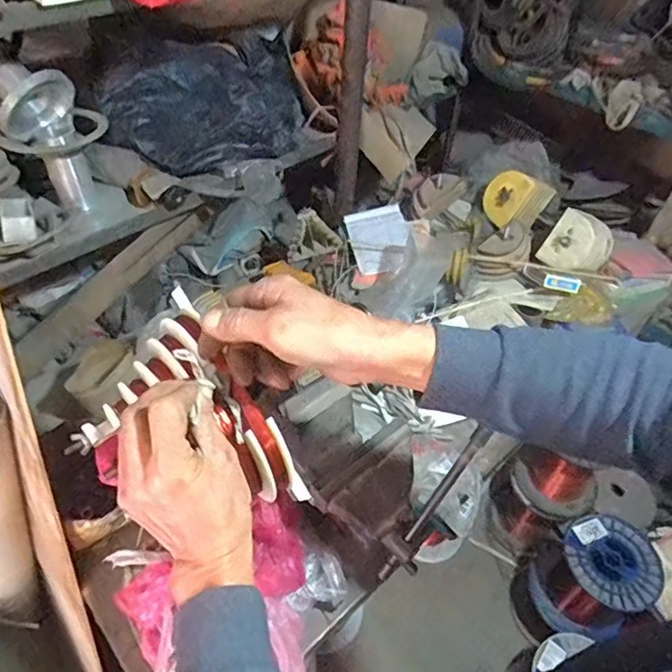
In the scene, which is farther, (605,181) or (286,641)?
(605,181)

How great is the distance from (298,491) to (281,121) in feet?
2.948

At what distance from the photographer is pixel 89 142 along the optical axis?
37.76 inches

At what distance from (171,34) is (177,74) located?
0.268 ft

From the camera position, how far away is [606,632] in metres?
1.233

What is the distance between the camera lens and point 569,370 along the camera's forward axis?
0.372m

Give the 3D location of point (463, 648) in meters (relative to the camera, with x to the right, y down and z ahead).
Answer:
(0.342, 0.842, 1.439)

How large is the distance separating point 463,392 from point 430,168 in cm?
157.5

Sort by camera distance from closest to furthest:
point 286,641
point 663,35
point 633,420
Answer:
point 633,420
point 286,641
point 663,35

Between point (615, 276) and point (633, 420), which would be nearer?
point (633, 420)

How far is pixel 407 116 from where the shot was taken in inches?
53.35

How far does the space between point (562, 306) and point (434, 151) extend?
91.8cm

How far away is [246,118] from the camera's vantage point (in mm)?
1120

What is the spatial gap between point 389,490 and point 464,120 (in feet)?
5.050

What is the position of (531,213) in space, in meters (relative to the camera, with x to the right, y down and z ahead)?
(0.435, -0.274, 1.190)

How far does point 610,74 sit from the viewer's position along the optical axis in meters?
1.224

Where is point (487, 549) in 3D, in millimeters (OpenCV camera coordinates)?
(455, 639, 1603)

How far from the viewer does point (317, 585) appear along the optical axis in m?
0.683

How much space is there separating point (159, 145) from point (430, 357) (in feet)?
2.920

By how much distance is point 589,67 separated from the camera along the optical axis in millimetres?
1259

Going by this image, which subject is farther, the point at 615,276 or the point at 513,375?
the point at 615,276

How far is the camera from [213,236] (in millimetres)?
1388

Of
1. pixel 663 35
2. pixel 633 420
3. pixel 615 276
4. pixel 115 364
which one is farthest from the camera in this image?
pixel 663 35
